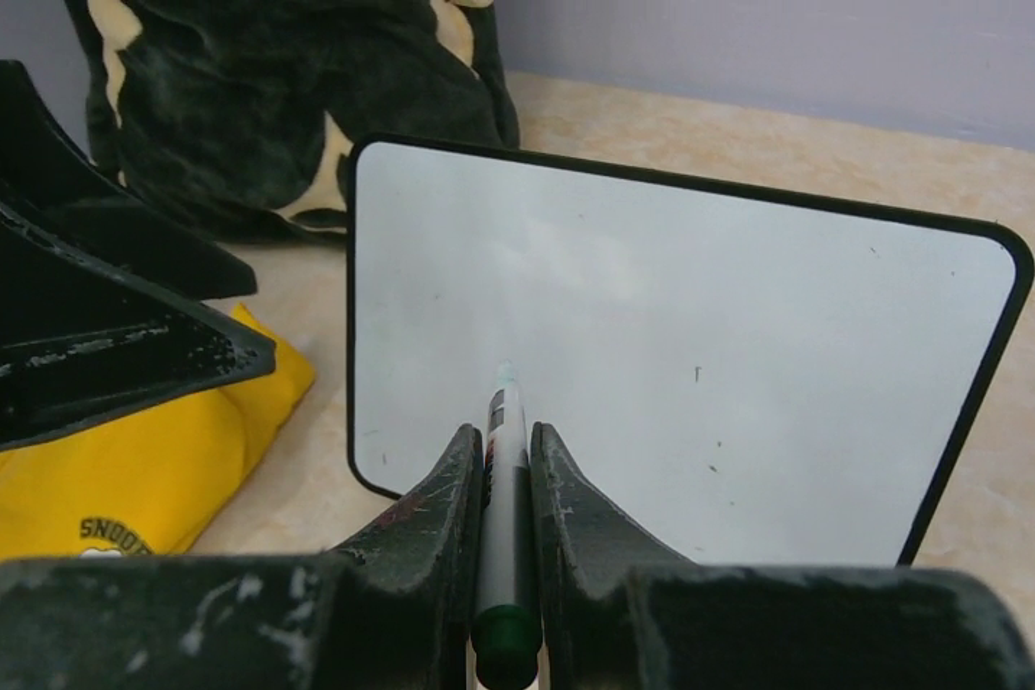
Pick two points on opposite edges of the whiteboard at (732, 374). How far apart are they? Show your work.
True span ≈ 29.7 cm
Edges: (349, 316), (974, 412)
Span in pixels = sqrt((974 - 349)^2 + (412 - 316)^2) = 632 px
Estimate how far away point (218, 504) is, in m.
0.382
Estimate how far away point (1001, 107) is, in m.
0.531
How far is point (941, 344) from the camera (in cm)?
24.2
